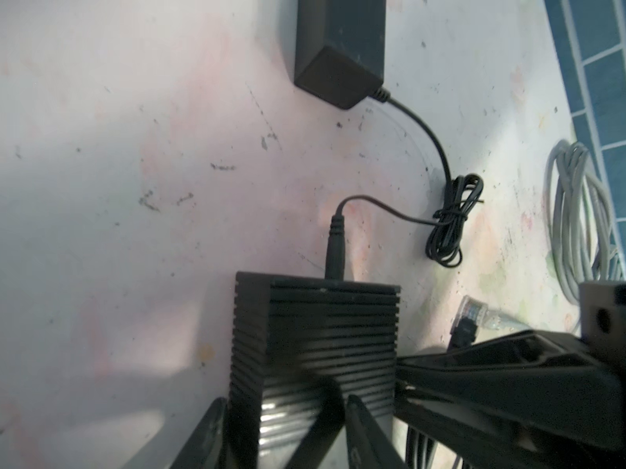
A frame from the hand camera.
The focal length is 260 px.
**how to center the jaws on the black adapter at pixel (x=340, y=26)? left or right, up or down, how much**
right 0.024 m; up 0.117 m

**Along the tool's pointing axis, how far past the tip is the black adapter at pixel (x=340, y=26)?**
0.071 m

